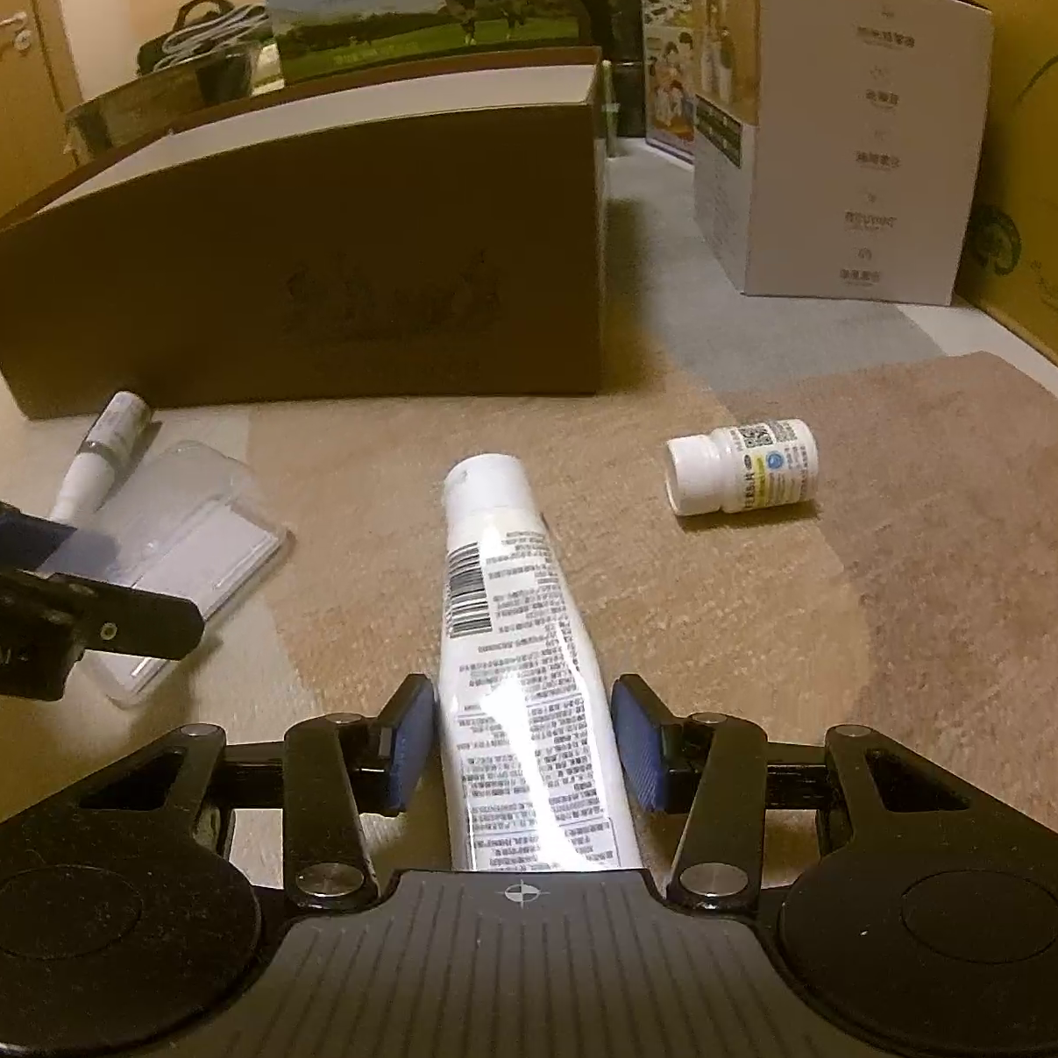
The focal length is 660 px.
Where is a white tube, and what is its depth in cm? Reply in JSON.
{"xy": [534, 784], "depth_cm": 11.2}
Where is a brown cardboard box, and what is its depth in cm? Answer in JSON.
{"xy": [398, 230], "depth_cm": 21.5}
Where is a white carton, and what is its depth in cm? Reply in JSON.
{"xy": [841, 75], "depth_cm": 22.1}
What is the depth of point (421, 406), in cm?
26.8
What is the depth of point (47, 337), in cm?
26.3
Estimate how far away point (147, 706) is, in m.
0.176
